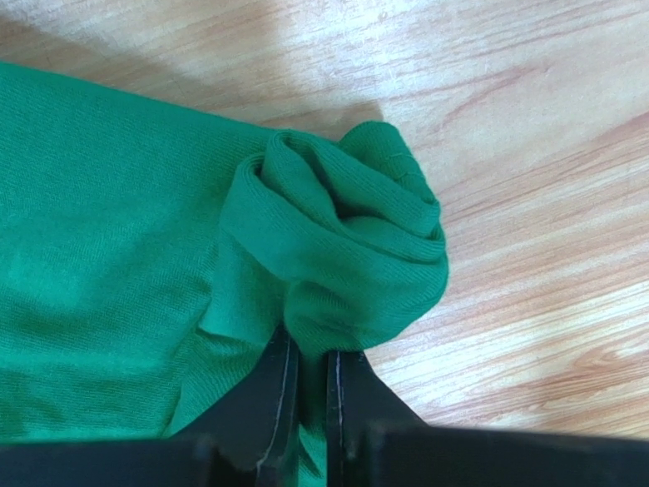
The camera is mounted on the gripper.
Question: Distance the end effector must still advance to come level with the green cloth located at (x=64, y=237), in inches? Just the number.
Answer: 0.5

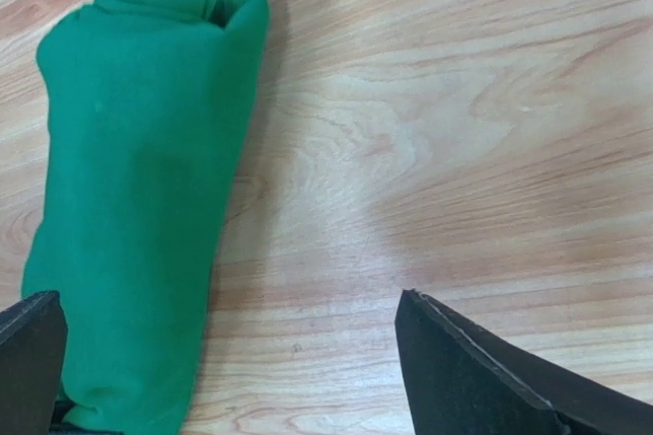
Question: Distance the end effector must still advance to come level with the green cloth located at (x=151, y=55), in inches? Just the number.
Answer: 3.7

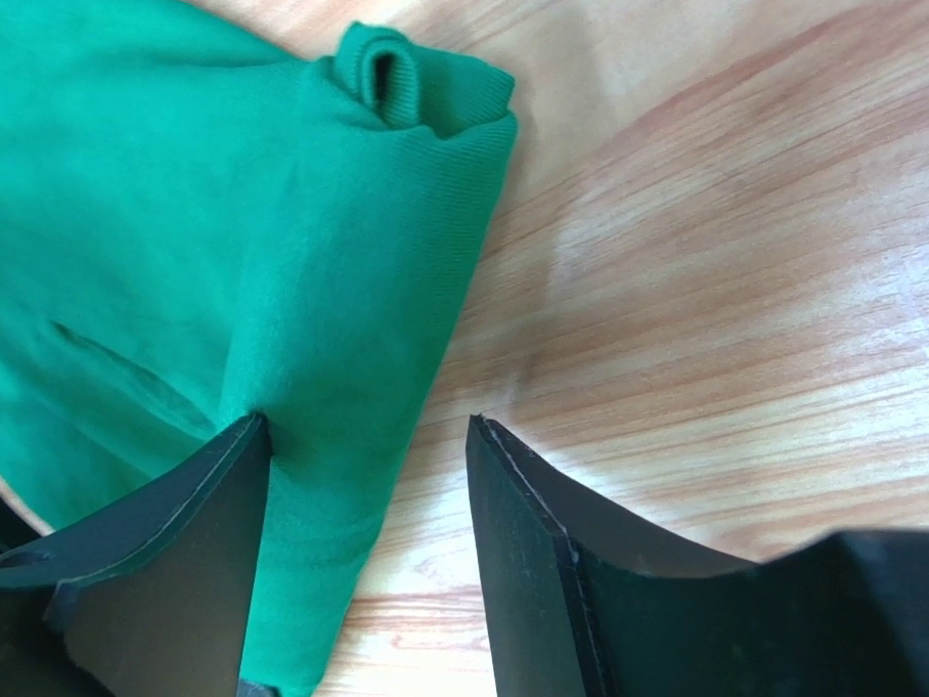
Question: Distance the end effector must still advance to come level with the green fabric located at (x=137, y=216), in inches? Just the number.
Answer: 2.9

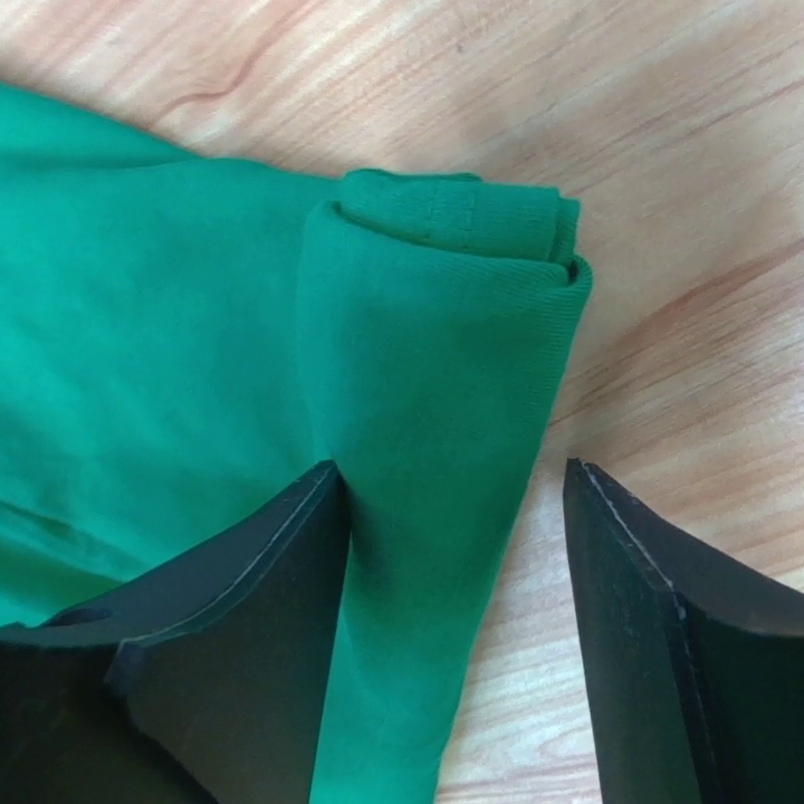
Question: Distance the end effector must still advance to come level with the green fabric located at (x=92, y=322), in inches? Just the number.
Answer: 1.7

